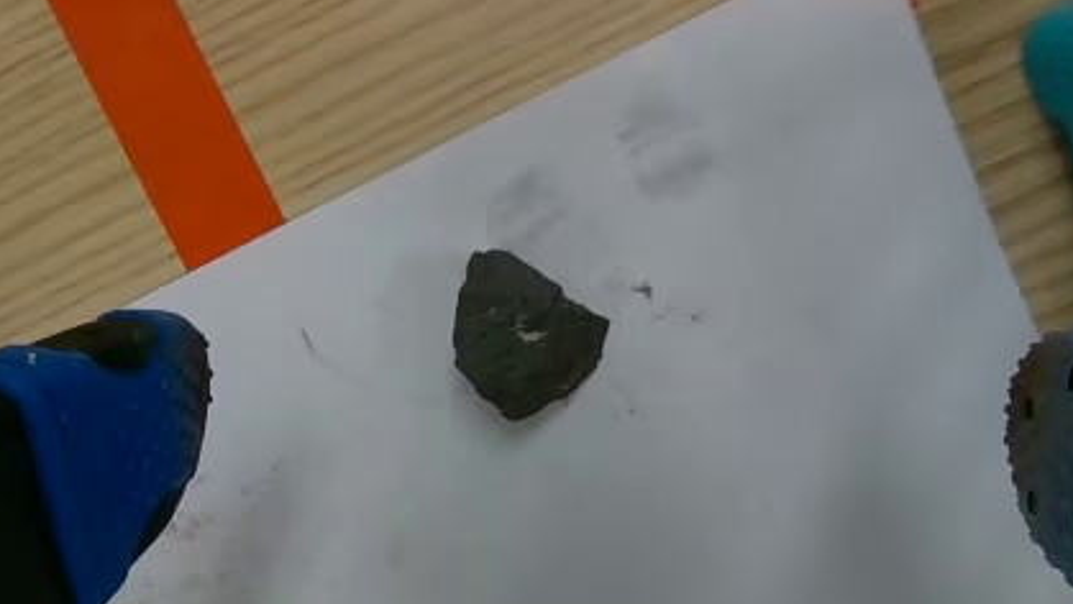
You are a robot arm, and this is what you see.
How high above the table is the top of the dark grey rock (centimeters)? ~1.8 centimetres
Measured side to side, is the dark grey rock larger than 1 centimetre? Yes
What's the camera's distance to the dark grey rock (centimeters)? ~16.2 centimetres
